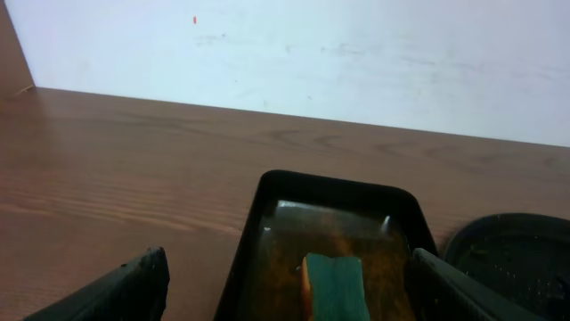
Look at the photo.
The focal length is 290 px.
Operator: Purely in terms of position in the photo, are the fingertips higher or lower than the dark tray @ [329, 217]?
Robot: Lower
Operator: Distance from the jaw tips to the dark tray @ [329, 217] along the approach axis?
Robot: 21.9 cm
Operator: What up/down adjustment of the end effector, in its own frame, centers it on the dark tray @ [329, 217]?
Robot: 14.6 cm down
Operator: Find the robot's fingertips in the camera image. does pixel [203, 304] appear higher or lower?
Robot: Lower
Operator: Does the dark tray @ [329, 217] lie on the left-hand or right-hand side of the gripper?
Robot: Right
